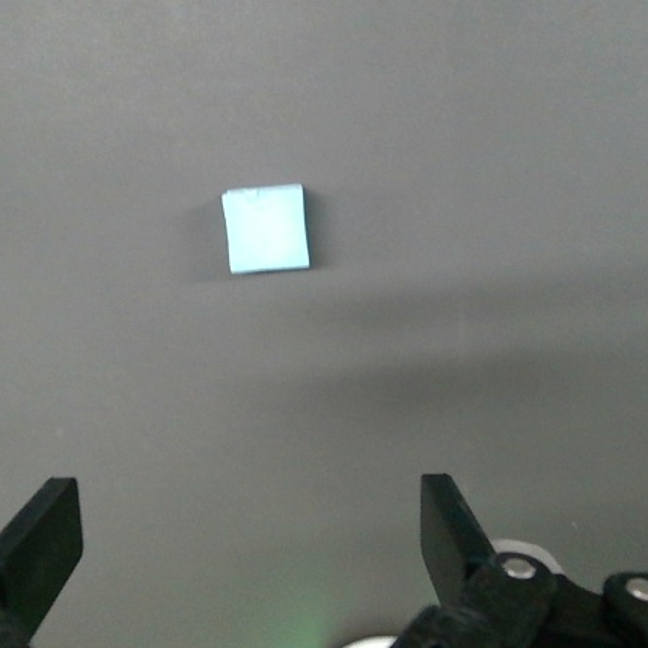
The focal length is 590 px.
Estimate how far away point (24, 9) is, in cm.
45.8
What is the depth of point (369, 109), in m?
0.47
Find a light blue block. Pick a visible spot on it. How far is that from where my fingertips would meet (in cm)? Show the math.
Where the fingertips would meet: pixel (252, 513), depth ~ 16.4 cm
Light blue block: pixel (262, 217), depth ~ 44.0 cm
Forward = object depth - fingertip depth = 44.0 - 16.4 = 27.6 cm
Right of the fingertips ~ -1.0 cm
Down from the fingertips ~ -11.9 cm
Total distance = sqrt(forward**2 + right**2 + down**2) = sqrt(27.6**2 + (-1.0)**2 + (-11.9)**2) = 30.1 cm
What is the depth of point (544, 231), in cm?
49.6
